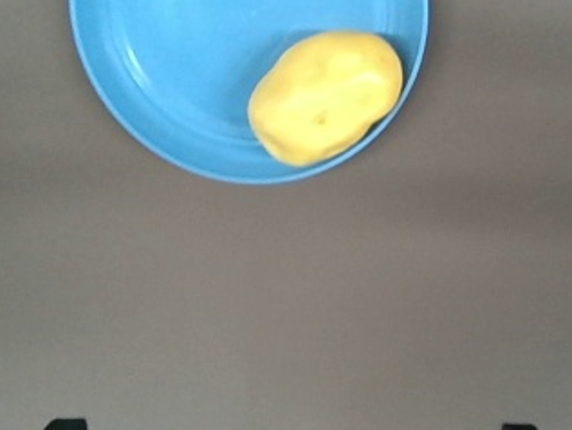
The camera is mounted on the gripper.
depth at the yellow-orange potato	37.7 cm
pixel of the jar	No jar in view
